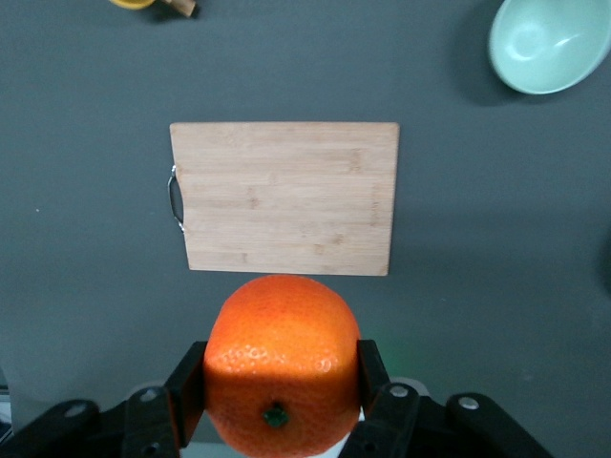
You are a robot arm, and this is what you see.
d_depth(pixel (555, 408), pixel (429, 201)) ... 12.1 centimeters
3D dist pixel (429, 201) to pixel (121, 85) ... 48.6 centimeters
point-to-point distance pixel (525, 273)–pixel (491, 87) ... 29.8 centimeters
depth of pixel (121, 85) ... 53.4 centimeters
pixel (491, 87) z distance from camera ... 50.0 centimeters
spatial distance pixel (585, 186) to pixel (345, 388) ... 57.6 centimeters
